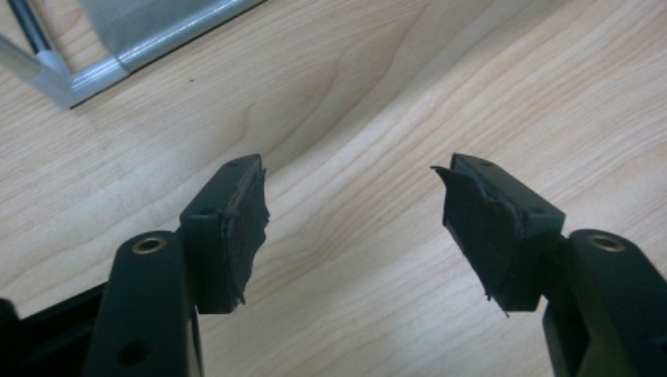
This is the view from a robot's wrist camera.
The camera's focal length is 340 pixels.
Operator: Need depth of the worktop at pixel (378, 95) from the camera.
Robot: 6.8 in
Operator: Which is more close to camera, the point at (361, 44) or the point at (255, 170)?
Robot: the point at (255, 170)
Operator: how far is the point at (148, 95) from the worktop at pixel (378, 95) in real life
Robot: 4.5 in
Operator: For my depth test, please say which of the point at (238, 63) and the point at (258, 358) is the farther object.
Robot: the point at (238, 63)
